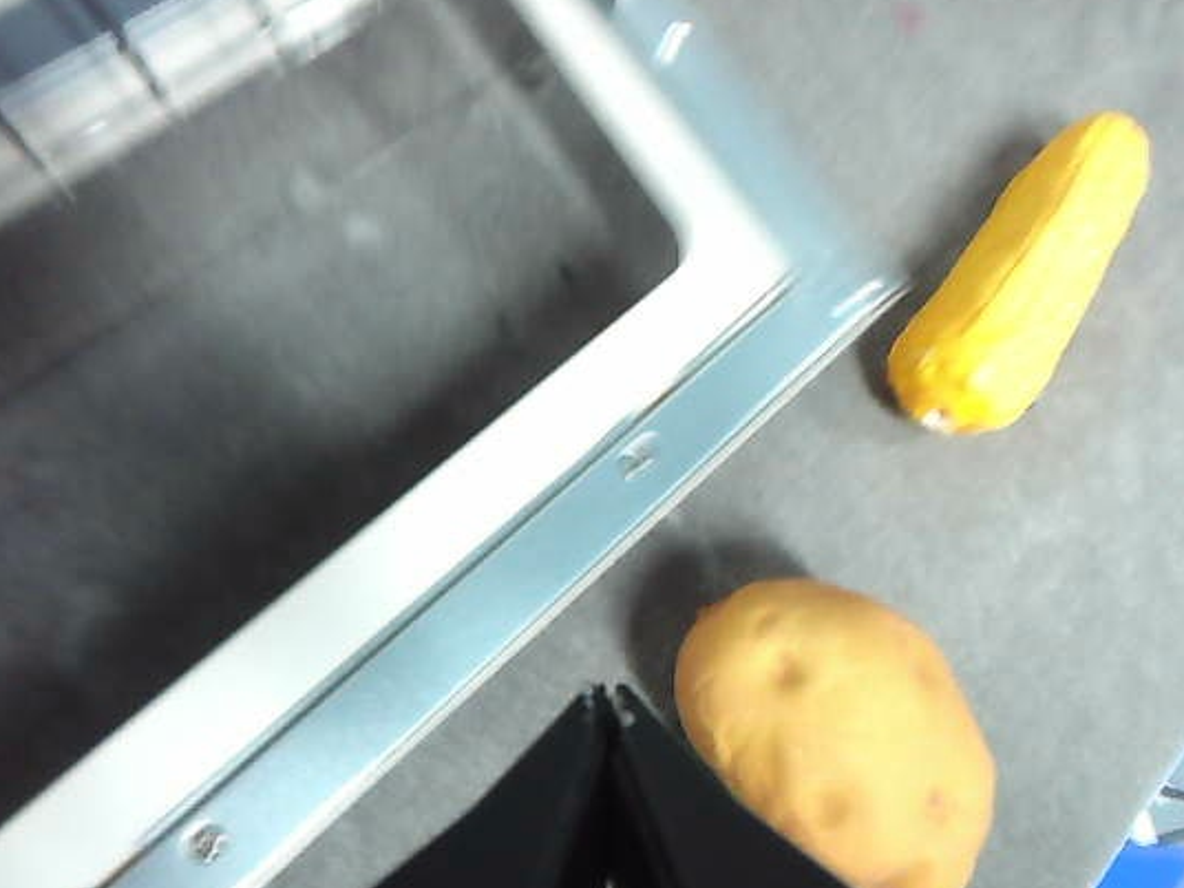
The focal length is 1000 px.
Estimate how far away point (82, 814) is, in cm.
19.2
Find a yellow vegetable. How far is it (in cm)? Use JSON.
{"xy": [979, 350], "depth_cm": 29.0}
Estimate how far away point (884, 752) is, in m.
0.238
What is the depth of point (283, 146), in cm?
26.1
